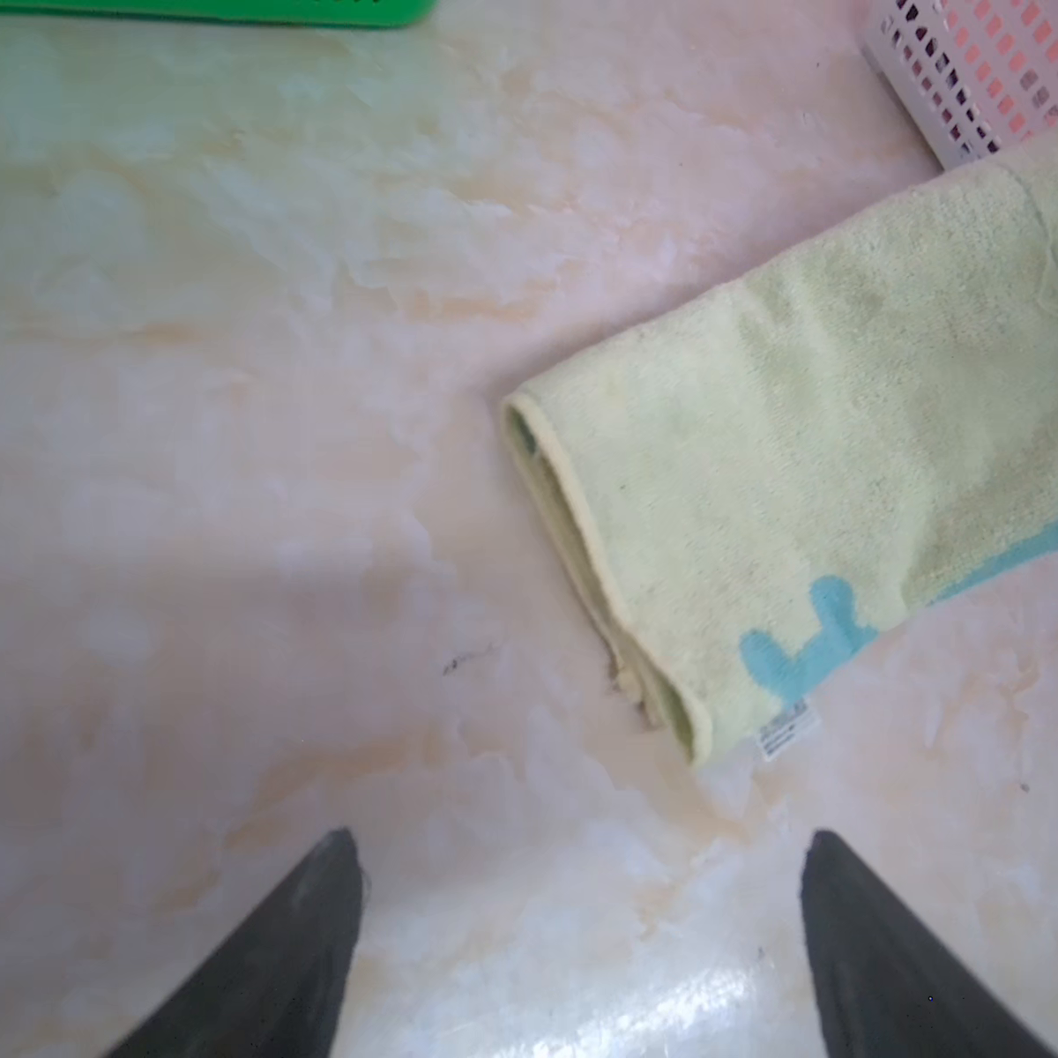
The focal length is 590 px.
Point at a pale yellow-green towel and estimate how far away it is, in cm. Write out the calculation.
Pixel: (818, 450)
Edge pixels: (860, 213), (1026, 557)
Apparent size = √((1026 − 860)² + (557 − 213)²) = 382 px
True size ≈ 12.7 cm
Distance = focal length × true size / apparent size = 590 × 12.7 / 382 = 19.6 cm
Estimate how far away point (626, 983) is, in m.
0.172
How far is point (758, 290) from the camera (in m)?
0.212
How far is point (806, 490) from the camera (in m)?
0.208
